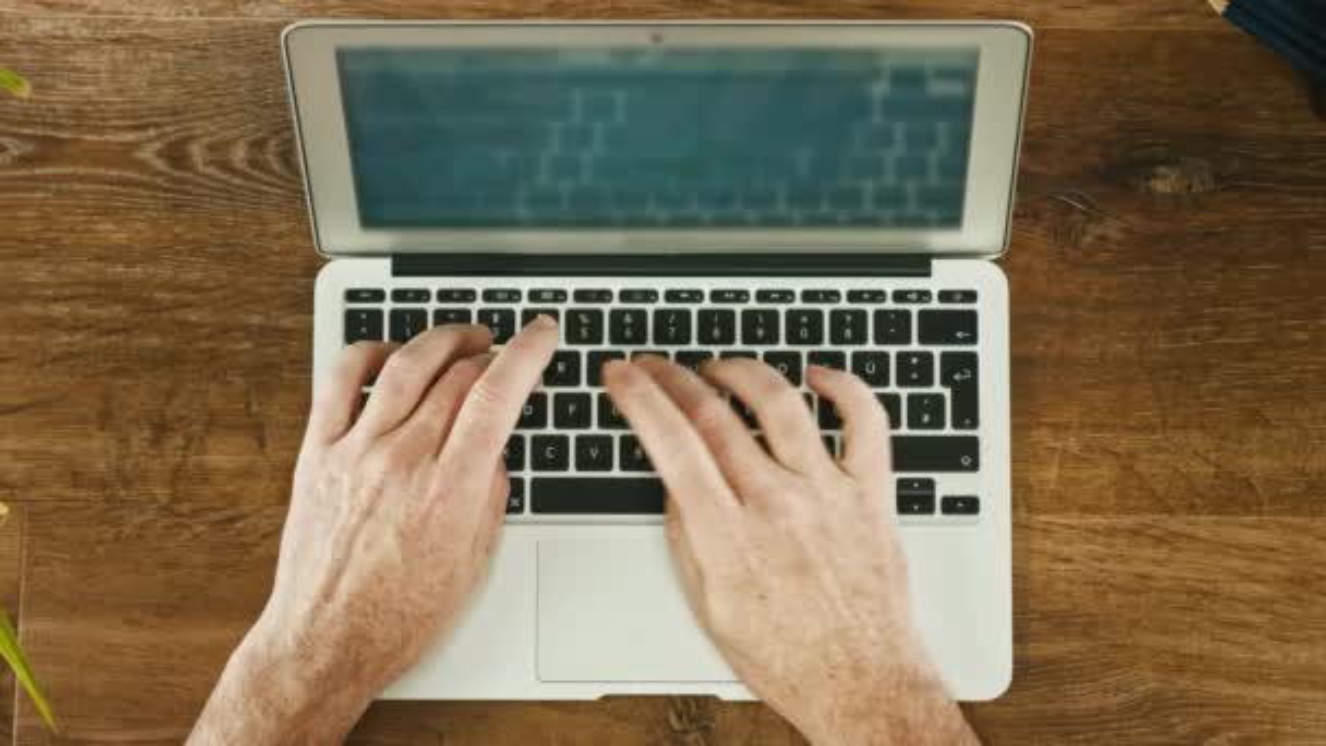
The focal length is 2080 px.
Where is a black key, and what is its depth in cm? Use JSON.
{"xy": [596, 496], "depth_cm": 89.1}
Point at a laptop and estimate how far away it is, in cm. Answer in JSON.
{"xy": [688, 278], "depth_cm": 90.2}
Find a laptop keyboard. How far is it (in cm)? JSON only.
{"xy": [694, 332], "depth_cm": 90.1}
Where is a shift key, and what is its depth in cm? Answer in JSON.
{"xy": [936, 454], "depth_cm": 89.2}
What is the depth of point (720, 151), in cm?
87.5
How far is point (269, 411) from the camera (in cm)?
92.8
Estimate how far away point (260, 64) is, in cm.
93.7
